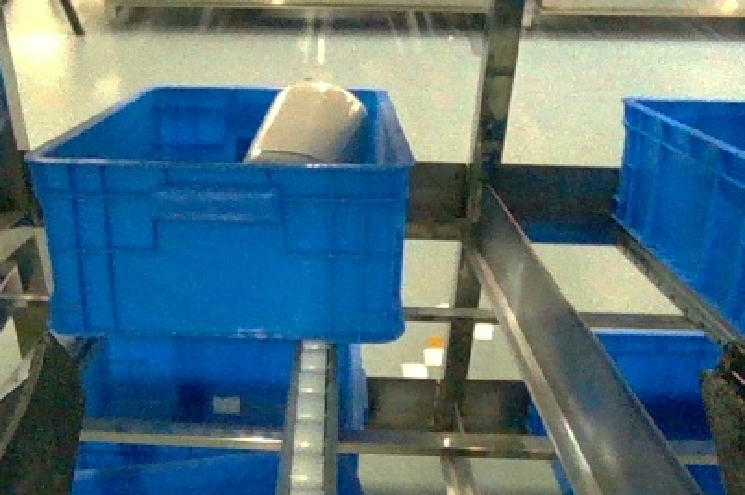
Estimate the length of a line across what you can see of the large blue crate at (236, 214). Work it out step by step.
True size ~ 29.9 cm
Edge pixels: (46, 211), (404, 217)
Apparent size = sqrt((404 - 46)**2 + (217 - 211)**2) = 358 px
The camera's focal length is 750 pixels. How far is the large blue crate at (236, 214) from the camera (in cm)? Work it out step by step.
Distance from the camera = focal length * true size / apparent size = 750 * 29.9 / 358 = 62.6 cm
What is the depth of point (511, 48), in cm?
91.9
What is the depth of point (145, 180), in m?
0.61
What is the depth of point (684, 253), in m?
0.81
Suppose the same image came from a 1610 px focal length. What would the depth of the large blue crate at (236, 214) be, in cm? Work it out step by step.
Distance from the camera = focal length * true size / apparent size = 1610 * 29.9 / 358 = 134.5 cm
